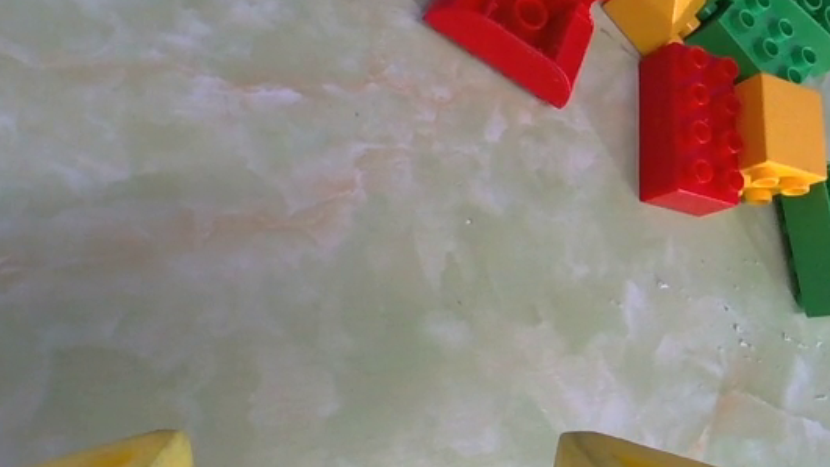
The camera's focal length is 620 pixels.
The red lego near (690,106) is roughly 0.04 metres across.
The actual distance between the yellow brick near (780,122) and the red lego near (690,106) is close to 0.04 metres.
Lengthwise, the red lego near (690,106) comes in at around 0.06 metres.
